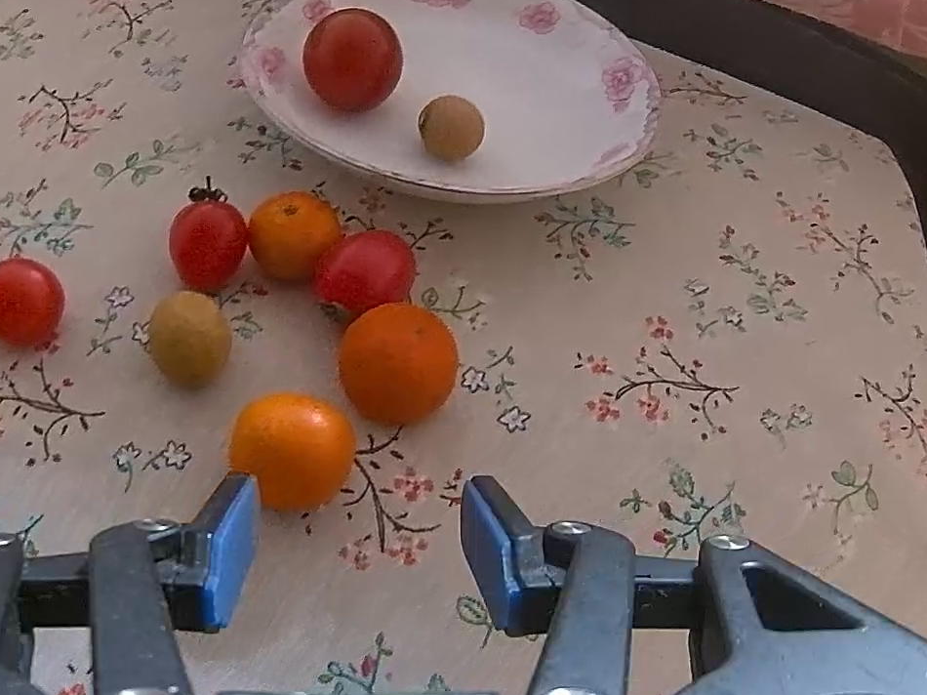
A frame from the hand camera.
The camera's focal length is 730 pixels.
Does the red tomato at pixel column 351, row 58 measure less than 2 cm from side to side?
no

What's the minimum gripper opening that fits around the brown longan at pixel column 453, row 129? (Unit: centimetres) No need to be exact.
Something like 3 cm.

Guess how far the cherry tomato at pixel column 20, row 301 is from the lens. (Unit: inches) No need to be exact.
That's 8 in.

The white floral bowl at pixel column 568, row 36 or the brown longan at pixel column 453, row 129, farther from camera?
The white floral bowl sits farther back.

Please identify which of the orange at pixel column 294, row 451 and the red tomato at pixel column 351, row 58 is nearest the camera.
The orange is closer to the camera.

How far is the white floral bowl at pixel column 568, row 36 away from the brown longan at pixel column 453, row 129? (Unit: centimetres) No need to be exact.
My estimate is 10 cm.

